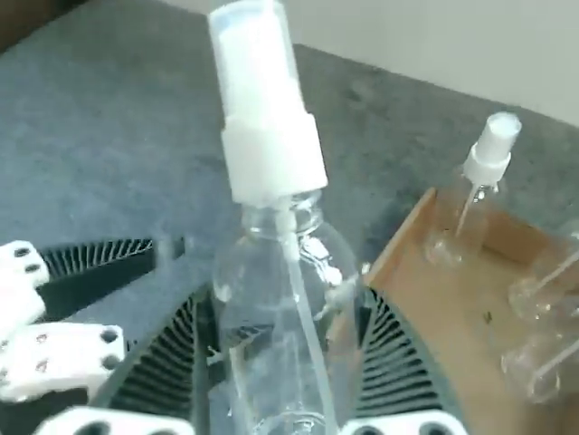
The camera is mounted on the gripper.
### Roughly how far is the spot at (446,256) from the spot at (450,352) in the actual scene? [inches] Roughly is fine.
3

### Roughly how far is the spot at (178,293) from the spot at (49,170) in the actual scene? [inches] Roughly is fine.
8

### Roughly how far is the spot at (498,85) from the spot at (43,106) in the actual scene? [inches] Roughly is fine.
20

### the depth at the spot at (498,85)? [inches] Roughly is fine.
16

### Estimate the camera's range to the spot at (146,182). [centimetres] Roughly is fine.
40

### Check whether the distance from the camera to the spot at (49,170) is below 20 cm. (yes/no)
No.

